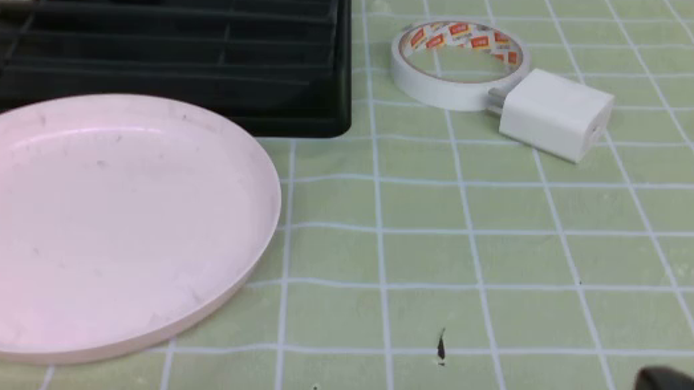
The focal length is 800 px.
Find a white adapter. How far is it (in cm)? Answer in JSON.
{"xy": [555, 114], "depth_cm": 45.9}
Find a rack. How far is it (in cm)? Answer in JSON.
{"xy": [214, 21], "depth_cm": 50.9}
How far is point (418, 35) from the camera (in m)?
0.552
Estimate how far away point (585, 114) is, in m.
0.458
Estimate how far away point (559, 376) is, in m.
0.351
